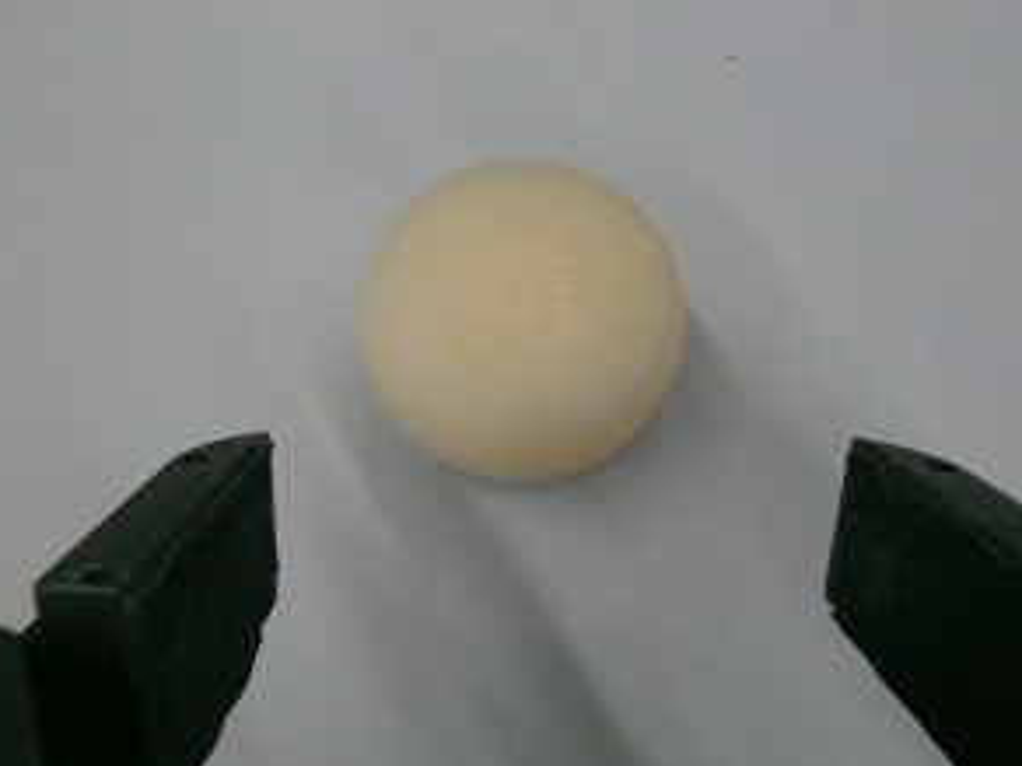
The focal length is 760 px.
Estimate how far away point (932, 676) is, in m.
0.078
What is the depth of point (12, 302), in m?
0.183
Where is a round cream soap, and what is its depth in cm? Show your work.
Location: (526, 316)
Opposite edges: (410, 434), (638, 207)
Apparent size = √((638 - 410)² + (434 - 207)²) = 322 px
Actual size ≈ 6.7 cm
Distance from the camera = focal length · actual size / apparent size = 760 · 6.7 / 322 = 15.8 cm
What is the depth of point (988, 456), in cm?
17.3
